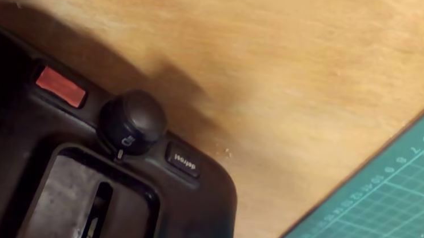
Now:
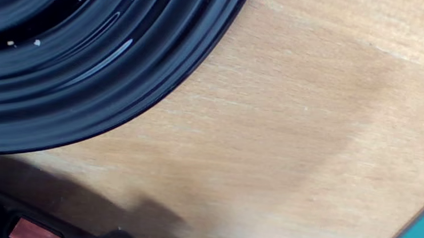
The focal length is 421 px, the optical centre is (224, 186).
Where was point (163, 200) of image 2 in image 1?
[184, 66]
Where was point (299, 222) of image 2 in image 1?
[319, 98]
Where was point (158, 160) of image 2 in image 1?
[181, 19]
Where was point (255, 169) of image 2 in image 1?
[281, 35]
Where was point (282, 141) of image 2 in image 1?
[312, 2]
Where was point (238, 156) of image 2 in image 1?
[264, 19]
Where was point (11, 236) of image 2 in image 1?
[38, 82]
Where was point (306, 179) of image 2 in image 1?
[333, 49]
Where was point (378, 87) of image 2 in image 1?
out of view
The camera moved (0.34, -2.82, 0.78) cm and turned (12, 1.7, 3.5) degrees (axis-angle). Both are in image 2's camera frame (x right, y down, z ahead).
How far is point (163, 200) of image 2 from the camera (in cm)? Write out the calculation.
Match in image 1: (184, 66)
Lens distortion: small
Without the rotation = (184, 66) rotated by (-12, -1.7, -3.5) degrees = (169, 160)
Shift in y = 160 - 200 = -40 px
Pixels from centre = 160 - 186 = -26 px
Depth = (focal length * move down - pixels from centre * move ahead) / shift = (421 * (-2.82) - (-26) * 0.78) / (-40) = (-1187.22 - (-20.28)) / (-40) = -1166.94 / (-40) = 29.2 cm
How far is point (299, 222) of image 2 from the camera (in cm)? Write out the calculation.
Match in image 1: (319, 98)
Lens distortion: small
Without the rotation = (319, 98) rotated by (-12, -1.7, -3.5) degrees = (301, 183)
Shift in y = 183 - 222 = -39 px
Pixels from centre = 183 - 186 = -3 px
Depth = (focal length * move down - pixels from centre * move ahead) / shift = (421 * (-2.82) - (-3) * 0.78) / (-39) = (-1187.22 - (-2.34)) / (-39) = -1184.88 / (-39) = 30.4 cm
